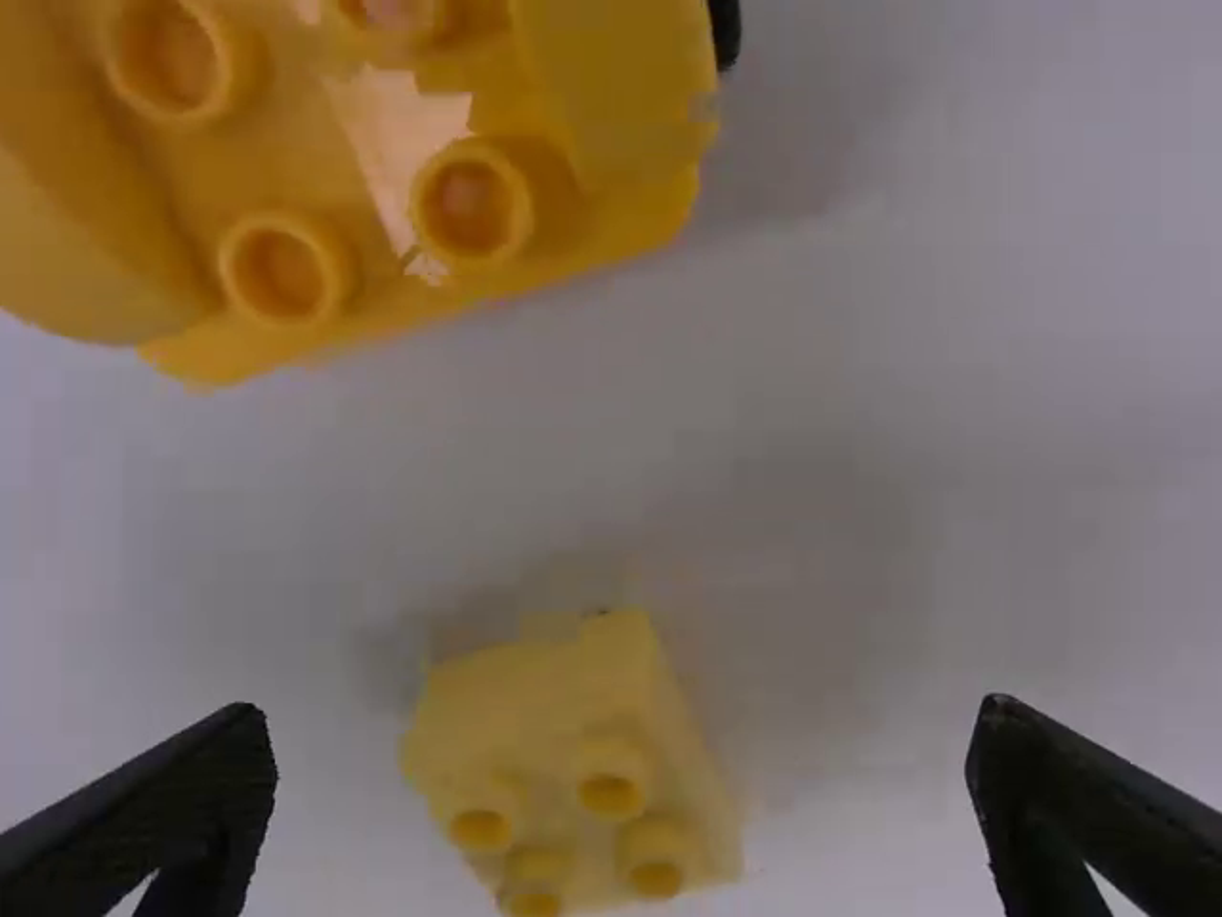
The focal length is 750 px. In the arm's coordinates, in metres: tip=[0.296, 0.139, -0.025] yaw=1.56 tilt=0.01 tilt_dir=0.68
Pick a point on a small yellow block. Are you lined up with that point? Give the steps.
Small yellow block: pixel (583, 774)
Spot straight below the gripper: (618, 741)
Offset right in the picture ≈ -0.004 m
Offset up in the picture ≈ 0.000 m
Picture right, in the arm's axes = (cos(yaw), sin(yaw)) = (cos(1.56), sin(1.56)) = (0.011, 1.000)
Picture up, in the arm's axes = (-sin(yaw), cos(yaw)) = (-1.000, 0.011)
Move = offset right * picture right + offset up * picture up = -0.004 * (0.011, 1.000) + 0.000 * (-1.000, 0.011) = (0.000, -0.004) m
Target = tip + move = (0.296, 0.139) + (0.000, -0.004) = (0.296, 0.135) m
Length of the move = sqrt(0.000^2 + (-0.004)^2) = 0.004 m
Lined up (within 0.02 m)? 0.004 < 0.02, so yes
